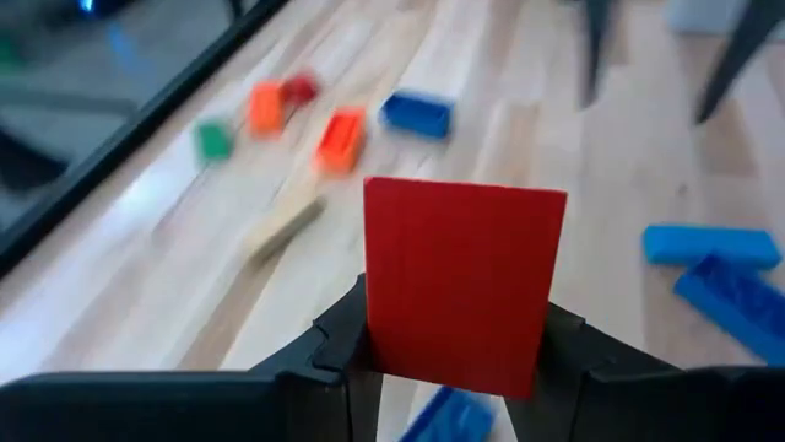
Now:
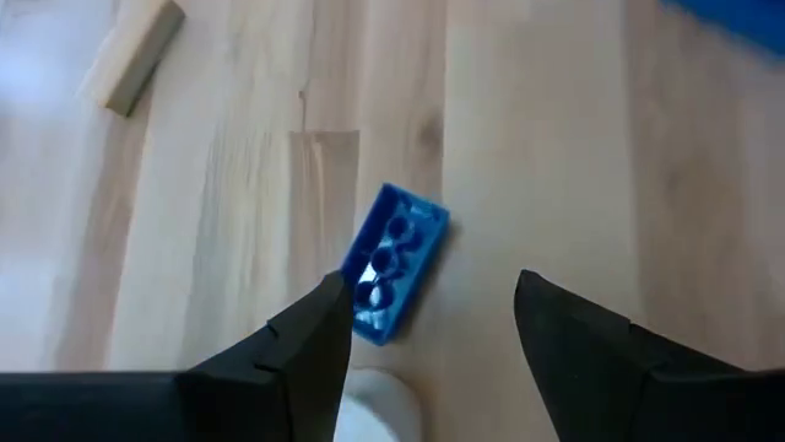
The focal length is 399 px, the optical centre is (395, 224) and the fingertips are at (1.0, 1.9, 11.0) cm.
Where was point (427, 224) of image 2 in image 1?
[476, 426]
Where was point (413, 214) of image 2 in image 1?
[466, 415]
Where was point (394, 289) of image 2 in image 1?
out of view
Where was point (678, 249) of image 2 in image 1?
out of view
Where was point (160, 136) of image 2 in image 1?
[277, 287]
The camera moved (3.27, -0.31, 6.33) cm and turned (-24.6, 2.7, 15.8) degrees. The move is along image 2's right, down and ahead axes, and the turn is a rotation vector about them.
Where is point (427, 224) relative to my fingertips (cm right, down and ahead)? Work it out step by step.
In image 1: (476, 426)
Lens distortion: small
Corrected for the turn = (476, 426) rotated by (24.6, -2.7, -15.8) degrees = (474, 217)
Shift in x = 474 - 427 = 47 px
Pixels from centre = 474 - 395 = 79 px
Depth = (focal length * move right - pixels from centre * move ahead) / shift = (399 * 3.27 - 79 * 6.33) / 47 = (1304.73 - 500.07) / 47 = 804.66 / 47 = 17.1 cm
Right of the camera = (x - centre x) * depth / focal length = (427 - 395) * 17.1 / 399 = 1.4 cm
Down from the camera = (y - centre y) * depth / focal length = (224 - 224) * 17.1 / 399 = 0.0 cm
From the fingertips = (right, down, depth) - fingertips = (1.4, 0.0, 17.1) - (1.0, 1.9, 11.0) = (0.4, -1.9, 6.1) cm
Would closing now pinch that exact spot? no
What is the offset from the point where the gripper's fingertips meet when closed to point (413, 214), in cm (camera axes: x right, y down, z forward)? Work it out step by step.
In image 1: (466, 415)
Lens distortion: small
Corrected for the turn = (466, 415) rotated by (24.6, -2.7, -15.8) degrees = (463, 211)
Shift in x = 463 - 413 = 50 px
Pixels from centre = 463 - 395 = 68 px
Depth = (focal length * move right - pixels from centre * move ahead) / shift = (399 * 3.27 - 68 * 6.33) / 50 = (1304.73 - 430.44) / 50 = 874.29 / 50 = 17.5 cm
Right of the camera = (x - centre x) * depth / focal length = (413 - 395) * 17.5 / 399 = 0.8 cm
Down from the camera = (y - centre y) * depth / focal length = (214 - 224) * 17.5 / 399 = -0.4 cm
From the fingertips = (right, down, depth) - fingertips = (0.8, -0.4, 17.5) - (1.0, 1.9, 11.0) = (-0.2, -2.3, 6.5) cm
Would closing now pinch that exact spot? no
